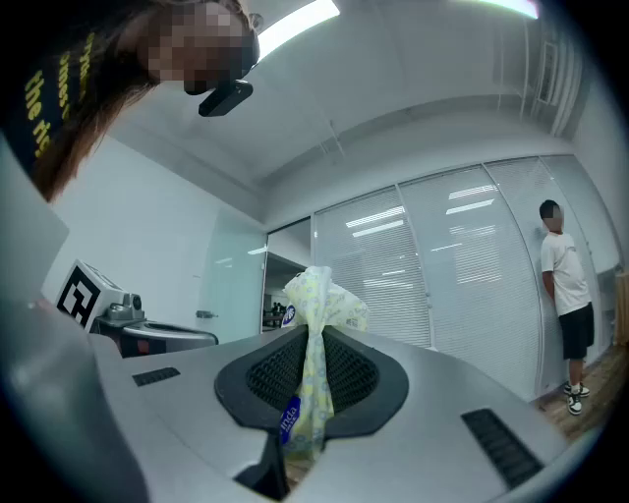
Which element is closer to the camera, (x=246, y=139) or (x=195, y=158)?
(x=195, y=158)

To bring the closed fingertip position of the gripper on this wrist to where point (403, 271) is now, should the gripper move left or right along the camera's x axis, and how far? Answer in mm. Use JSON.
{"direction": "right", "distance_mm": 793}

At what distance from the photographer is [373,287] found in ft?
4.330

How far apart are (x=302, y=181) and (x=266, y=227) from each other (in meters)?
0.970

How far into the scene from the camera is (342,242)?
1.652m

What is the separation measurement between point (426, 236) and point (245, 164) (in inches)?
113.64

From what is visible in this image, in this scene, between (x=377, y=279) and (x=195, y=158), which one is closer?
(x=377, y=279)

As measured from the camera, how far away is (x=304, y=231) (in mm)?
2996

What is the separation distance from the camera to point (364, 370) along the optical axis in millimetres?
65

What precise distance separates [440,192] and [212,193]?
2848 millimetres

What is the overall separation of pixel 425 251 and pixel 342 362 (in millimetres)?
1448

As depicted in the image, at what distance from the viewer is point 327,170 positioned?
211.8 cm

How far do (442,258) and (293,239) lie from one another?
254.9cm

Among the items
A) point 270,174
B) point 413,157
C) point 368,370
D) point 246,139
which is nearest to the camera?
point 368,370

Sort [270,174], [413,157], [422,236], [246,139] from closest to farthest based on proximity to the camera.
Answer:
[422,236], [413,157], [246,139], [270,174]

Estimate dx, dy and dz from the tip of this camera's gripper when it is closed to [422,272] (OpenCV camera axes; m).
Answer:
(0.927, 0.131, 1.019)

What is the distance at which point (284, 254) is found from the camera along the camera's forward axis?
9.040ft

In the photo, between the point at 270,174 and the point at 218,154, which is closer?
the point at 218,154

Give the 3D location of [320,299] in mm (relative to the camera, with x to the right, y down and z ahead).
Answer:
(4, 36, 110)

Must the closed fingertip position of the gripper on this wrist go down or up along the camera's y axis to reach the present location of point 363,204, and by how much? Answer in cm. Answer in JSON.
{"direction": "up", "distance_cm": 60.3}

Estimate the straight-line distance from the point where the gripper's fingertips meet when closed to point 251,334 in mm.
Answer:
2149

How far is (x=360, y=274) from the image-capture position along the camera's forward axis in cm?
143.3

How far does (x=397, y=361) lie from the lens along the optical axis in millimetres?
61

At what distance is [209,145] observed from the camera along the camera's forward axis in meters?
1.761

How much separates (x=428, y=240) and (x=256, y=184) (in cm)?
274.1

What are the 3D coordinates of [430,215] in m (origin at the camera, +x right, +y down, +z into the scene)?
(1.117, -0.349, 1.216)

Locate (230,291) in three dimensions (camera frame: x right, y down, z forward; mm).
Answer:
(-1060, 494, 1660)
